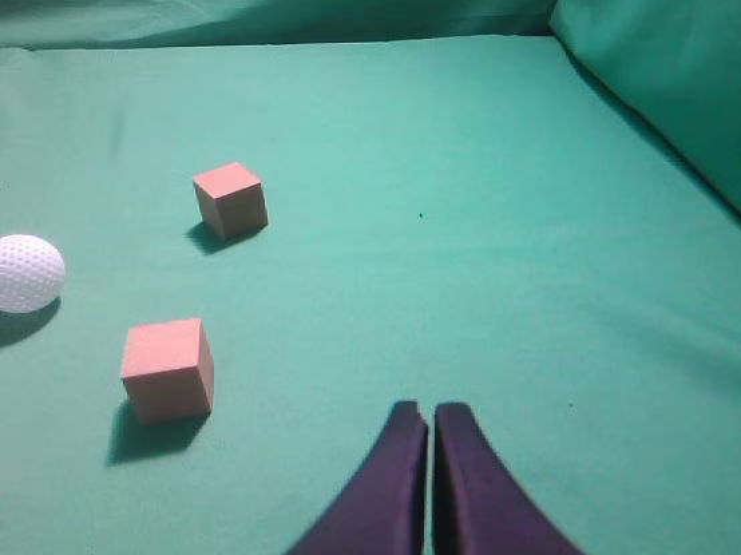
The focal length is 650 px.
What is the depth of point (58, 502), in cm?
25.9
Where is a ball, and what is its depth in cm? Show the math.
Position in the image: (27, 273)
Opposite edges: (33, 236), (33, 312)
Span in the image = 312 − 236 = 76 px
Physical span ≈ 3.9 cm
Depth = focal length × physical span / span in the image = 650 × 3.9 / 76 = 33.4 cm
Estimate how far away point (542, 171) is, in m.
0.464
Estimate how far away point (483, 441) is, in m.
0.098
